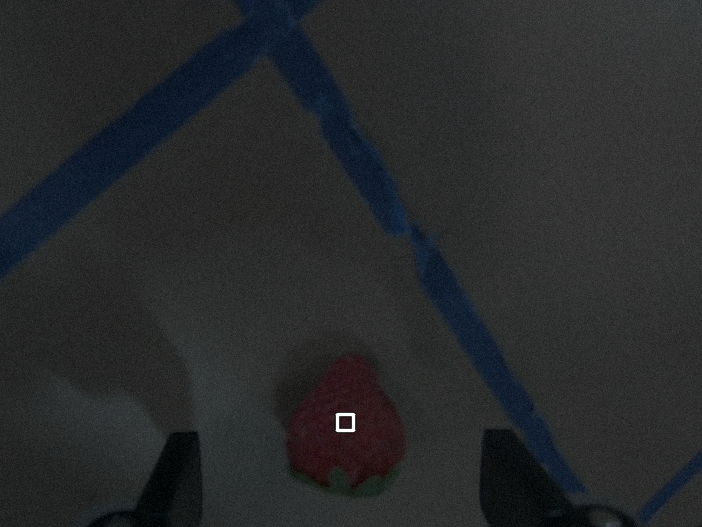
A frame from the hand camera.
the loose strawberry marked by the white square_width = 29 millimetres.
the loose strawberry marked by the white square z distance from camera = 149 millimetres.
